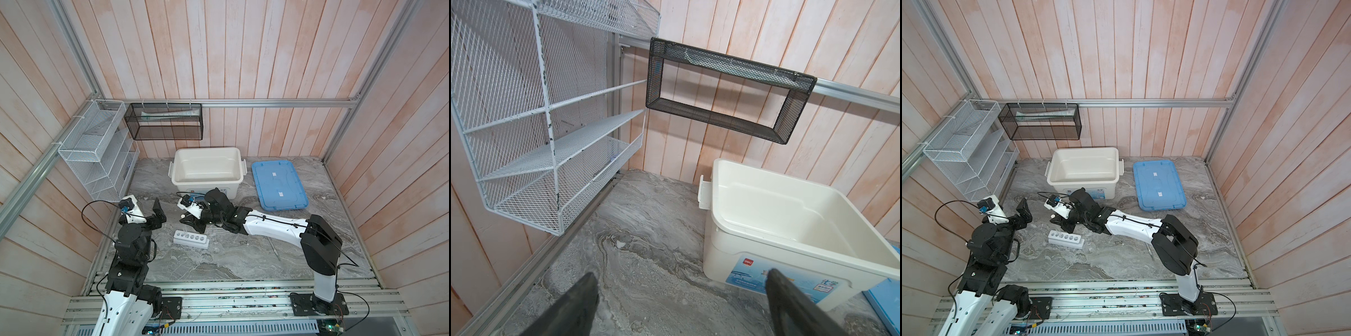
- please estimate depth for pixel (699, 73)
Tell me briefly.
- Roughly 53 centimetres from the viewpoint.
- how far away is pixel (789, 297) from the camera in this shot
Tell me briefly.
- I'd estimate 7 centimetres.
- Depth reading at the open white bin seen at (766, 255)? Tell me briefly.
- 31 centimetres or so.
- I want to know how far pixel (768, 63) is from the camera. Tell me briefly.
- That's 49 centimetres.
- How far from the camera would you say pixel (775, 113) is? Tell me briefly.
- Somewhere near 54 centimetres.
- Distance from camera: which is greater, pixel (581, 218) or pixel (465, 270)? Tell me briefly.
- Pixel (581, 218) is deeper.
